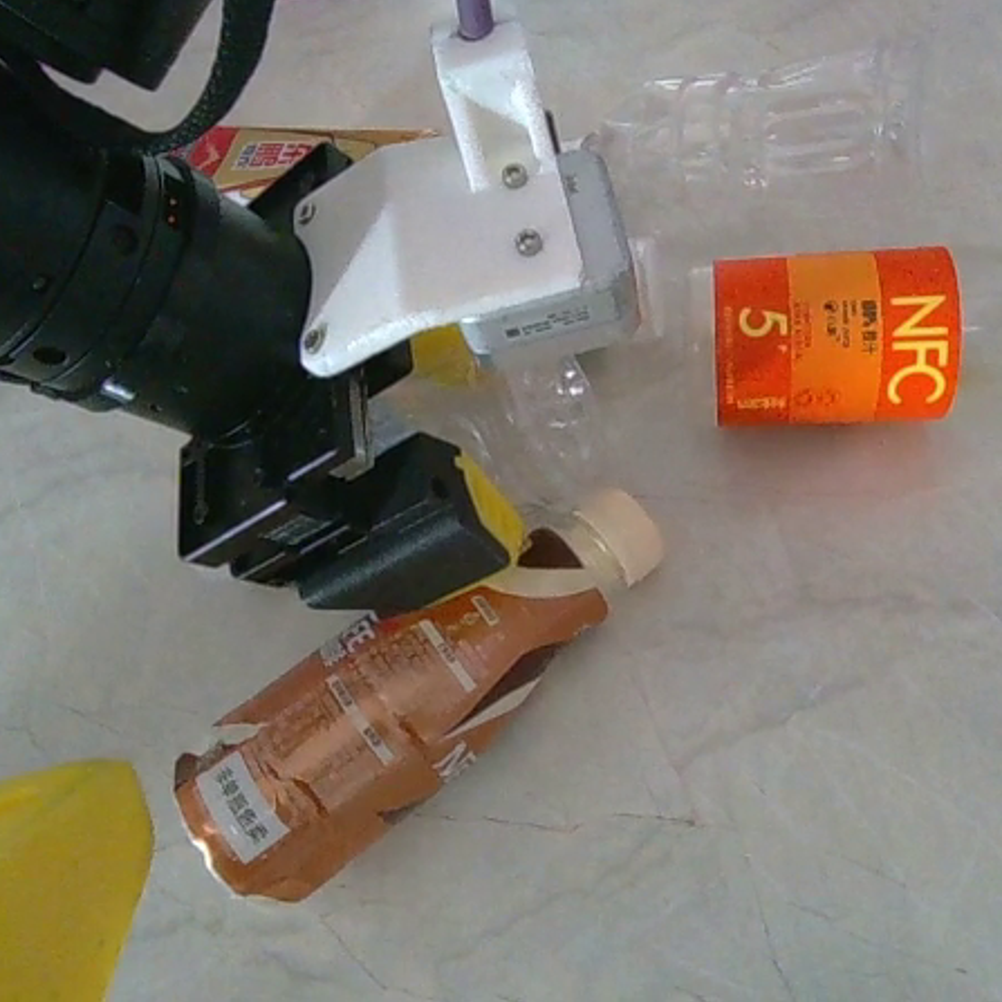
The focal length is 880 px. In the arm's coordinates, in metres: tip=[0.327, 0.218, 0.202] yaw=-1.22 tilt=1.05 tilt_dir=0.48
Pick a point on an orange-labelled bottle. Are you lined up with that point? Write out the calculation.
Orange-labelled bottle: at (841, 337)
Where the gripper would land if lowered vertically: (732, 948)
Error right in the picture: about 0.055 m
Error up in the picture: about 0.165 m
Picture right, in the arm's axes = (cos(yaw), sin(yaw)) = (cos(-1.22), sin(-1.22)) = (0.344, -0.939)
Picture up, in the arm's axes = (-sin(yaw), cos(yaw)) = (0.939, 0.344)
Move = error right * picture right + error up * picture up = 0.055 * (0.344, -0.939) + 0.165 * (0.939, 0.344) = (0.174, 0.005) m
Goal = tip + move = (0.327, 0.218) + (0.174, 0.005) = (0.501, 0.223) m
Distance to move = sqrt(0.174^2 + 0.005^2) = 0.174 m
Lined up (within 0.02 m)? 0.174 >= 0.02, so no
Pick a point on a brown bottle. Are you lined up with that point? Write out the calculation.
Brown bottle: at (391, 713)
Where the gripper would land if lowered vertically: (732, 948)
Error right in the picture: about -0.087 m
Error up in the picture: about 0.057 m
Picture right, in the arm's axes = (cos(yaw), sin(yaw)) = (cos(-1.22), sin(-1.22)) = (0.344, -0.939)
Picture up, in the arm's axes = (-sin(yaw), cos(yaw)) = (0.939, 0.344)
Move = error right * picture right + error up * picture up = -0.087 * (0.344, -0.939) + 0.057 * (0.939, 0.344) = (0.024, 0.101) m
Goal = tip + move = (0.327, 0.218) + (0.024, 0.101) = (0.351, 0.319) m
Distance to move = sqrt(0.024^2 + 0.101^2) = 0.104 m
Lined up (within 0.02 m)? 0.104 >= 0.02, so no
